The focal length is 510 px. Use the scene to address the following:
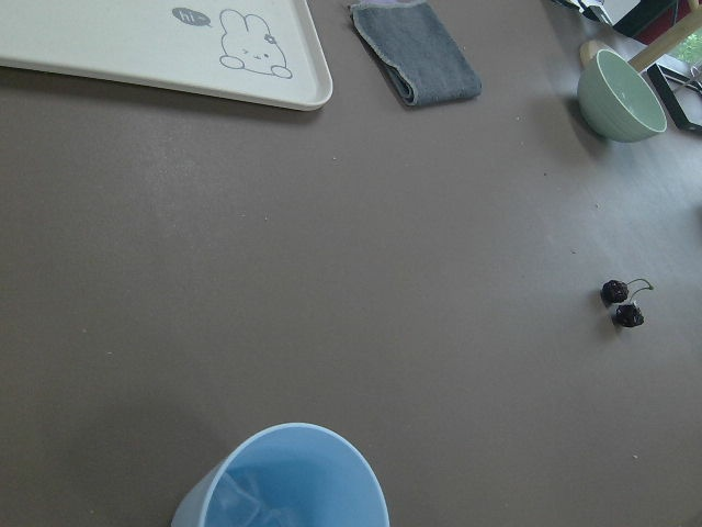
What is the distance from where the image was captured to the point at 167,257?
0.288 metres

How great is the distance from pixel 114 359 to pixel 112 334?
13 mm

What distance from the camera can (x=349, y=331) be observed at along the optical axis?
13.06 inches

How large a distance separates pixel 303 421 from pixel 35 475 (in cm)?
13.0

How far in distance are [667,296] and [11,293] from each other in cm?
62.5

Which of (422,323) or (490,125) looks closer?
(422,323)

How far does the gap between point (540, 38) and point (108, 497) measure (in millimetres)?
747

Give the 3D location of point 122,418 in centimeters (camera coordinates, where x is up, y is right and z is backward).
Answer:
(-7.2, -10.9, -24.2)

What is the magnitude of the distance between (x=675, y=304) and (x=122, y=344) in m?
0.587

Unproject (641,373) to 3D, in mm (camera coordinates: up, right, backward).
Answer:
(-103, 277, -487)

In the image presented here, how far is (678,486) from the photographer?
1.454ft

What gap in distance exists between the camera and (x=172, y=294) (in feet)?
0.921

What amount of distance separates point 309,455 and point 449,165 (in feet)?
1.058

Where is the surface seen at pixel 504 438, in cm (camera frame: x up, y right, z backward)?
(-12.2, 10.8, -36.2)

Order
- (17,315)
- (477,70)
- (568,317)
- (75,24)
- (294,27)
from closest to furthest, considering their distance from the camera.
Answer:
1. (17,315)
2. (75,24)
3. (294,27)
4. (568,317)
5. (477,70)

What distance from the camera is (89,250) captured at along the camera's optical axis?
26.7 centimetres

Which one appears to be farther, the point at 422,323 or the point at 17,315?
the point at 422,323

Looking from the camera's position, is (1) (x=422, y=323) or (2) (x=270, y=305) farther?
(1) (x=422, y=323)

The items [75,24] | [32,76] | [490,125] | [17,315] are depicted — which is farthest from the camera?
[490,125]

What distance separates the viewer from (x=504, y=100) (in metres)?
0.579

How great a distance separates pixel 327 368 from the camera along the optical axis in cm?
31.1

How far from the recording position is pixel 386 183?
412 mm

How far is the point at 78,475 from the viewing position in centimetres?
22.3
